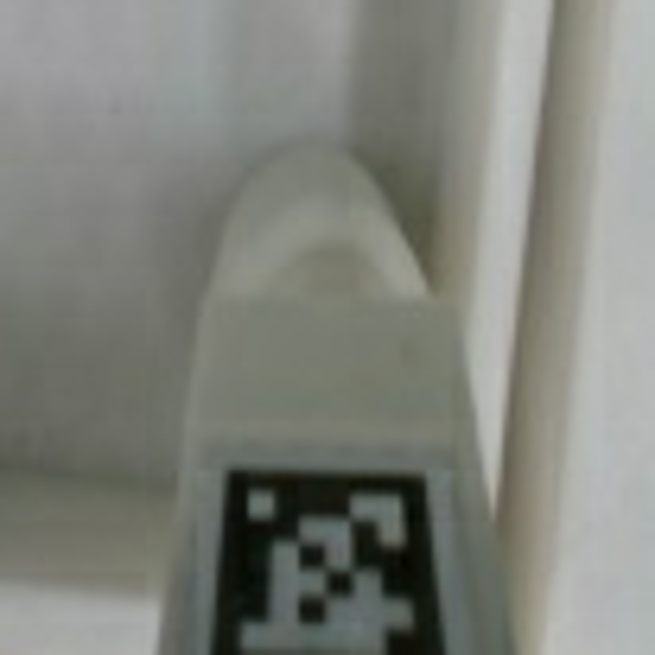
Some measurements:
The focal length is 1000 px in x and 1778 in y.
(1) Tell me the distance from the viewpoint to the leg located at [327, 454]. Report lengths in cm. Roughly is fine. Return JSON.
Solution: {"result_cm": 9}
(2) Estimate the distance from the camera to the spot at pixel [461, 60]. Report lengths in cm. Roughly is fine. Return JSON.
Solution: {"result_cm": 15}
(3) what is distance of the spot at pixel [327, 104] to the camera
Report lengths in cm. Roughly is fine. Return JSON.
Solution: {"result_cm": 16}
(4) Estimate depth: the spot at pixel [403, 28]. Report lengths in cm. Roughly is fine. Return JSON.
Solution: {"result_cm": 16}
